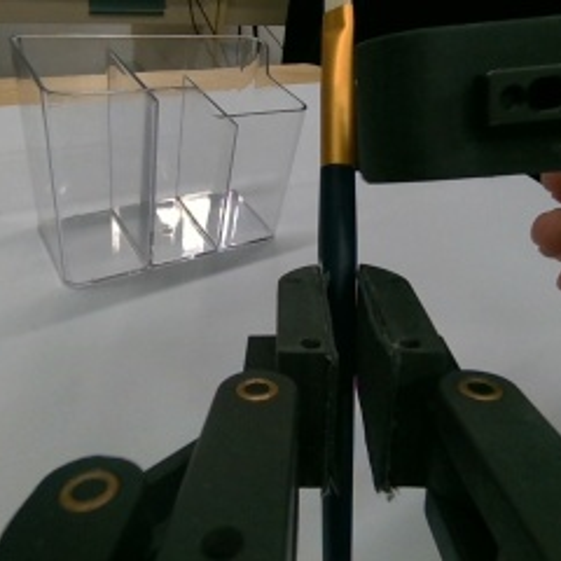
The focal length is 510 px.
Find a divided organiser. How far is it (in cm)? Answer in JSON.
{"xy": [162, 118], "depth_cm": 21.7}
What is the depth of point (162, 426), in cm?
20.8
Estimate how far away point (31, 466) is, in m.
0.185
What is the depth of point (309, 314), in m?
0.082
